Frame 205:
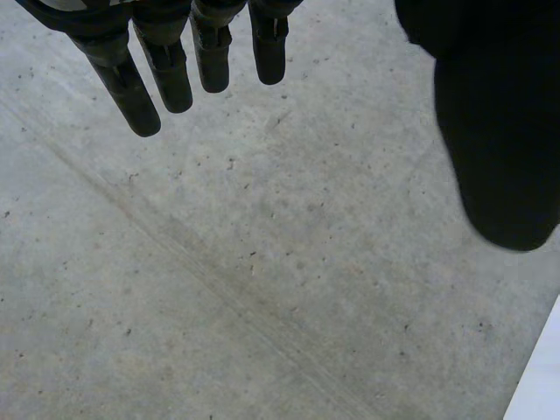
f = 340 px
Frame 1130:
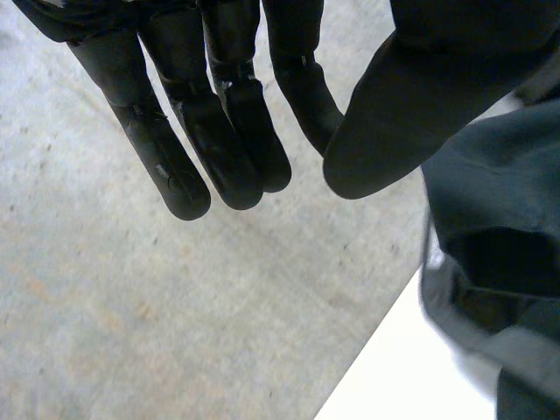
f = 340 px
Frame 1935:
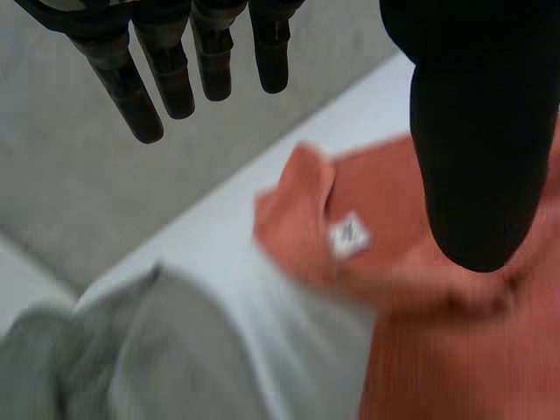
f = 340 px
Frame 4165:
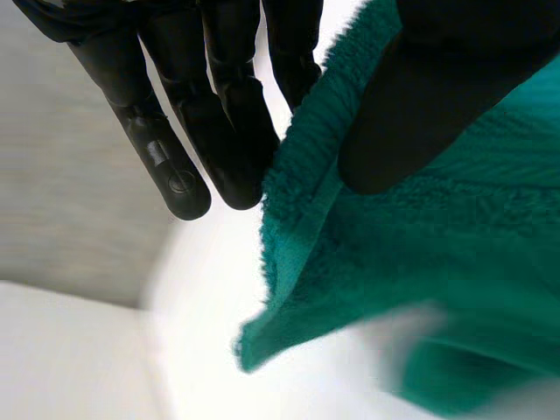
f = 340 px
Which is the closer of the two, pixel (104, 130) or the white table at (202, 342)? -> the white table at (202, 342)
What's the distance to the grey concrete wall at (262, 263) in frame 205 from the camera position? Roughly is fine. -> 556 mm
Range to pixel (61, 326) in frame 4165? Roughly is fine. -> 509 mm
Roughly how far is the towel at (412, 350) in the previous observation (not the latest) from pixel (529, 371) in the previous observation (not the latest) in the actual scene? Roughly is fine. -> 61 mm
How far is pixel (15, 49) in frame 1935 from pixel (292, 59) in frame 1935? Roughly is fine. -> 473 mm
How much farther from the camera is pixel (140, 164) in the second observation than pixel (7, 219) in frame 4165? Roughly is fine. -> 211 mm
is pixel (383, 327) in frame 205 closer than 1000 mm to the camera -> yes
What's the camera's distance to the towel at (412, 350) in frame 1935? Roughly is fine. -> 215 mm
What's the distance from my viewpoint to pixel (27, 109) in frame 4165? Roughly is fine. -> 518 mm
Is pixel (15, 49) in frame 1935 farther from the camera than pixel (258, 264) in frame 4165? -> yes
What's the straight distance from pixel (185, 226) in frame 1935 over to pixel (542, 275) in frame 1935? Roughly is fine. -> 545 mm
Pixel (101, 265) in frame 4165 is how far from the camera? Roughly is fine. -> 630 mm
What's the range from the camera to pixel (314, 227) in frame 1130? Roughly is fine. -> 789 mm
